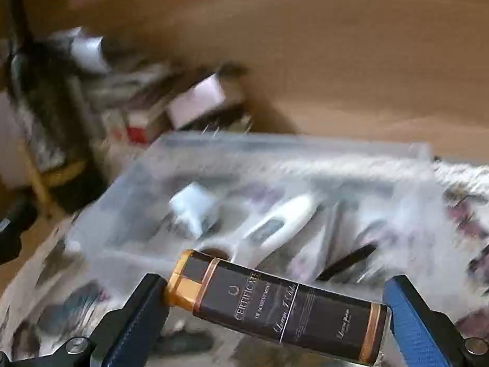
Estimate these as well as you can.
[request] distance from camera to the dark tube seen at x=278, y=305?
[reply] Approximately 104 millimetres.
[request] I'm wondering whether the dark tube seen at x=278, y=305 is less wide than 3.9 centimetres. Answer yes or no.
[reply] Yes.
